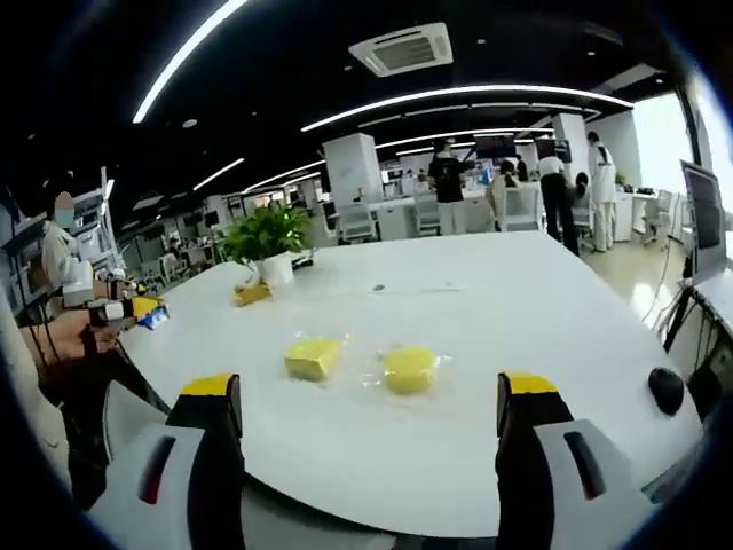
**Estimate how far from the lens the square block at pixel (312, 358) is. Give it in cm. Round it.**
41

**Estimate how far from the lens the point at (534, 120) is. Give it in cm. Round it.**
464

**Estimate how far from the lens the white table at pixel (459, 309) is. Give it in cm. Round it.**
53

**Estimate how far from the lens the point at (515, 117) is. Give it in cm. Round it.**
476

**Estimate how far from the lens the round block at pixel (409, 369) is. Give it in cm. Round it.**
34

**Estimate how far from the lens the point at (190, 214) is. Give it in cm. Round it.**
494

